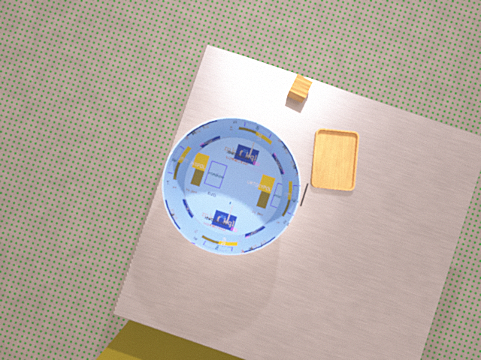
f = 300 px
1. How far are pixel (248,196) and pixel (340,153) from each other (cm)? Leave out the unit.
24.2
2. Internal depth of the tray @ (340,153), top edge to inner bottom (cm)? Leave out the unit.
1.1
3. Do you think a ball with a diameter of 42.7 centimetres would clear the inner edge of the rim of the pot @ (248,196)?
no
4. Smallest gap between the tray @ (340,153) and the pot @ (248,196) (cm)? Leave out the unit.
6.3
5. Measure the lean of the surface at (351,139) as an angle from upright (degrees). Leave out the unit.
88
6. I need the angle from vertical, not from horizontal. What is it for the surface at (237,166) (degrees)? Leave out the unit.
90
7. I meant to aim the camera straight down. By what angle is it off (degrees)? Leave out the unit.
2
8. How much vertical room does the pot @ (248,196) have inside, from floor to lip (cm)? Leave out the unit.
14.9
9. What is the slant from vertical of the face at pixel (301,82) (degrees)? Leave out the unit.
90
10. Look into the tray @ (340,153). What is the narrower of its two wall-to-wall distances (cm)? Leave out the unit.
9.4
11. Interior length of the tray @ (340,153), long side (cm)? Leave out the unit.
13.4
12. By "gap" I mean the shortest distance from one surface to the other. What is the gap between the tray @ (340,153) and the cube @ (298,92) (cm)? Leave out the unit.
7.5
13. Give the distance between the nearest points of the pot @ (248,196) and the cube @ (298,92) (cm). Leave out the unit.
12.9
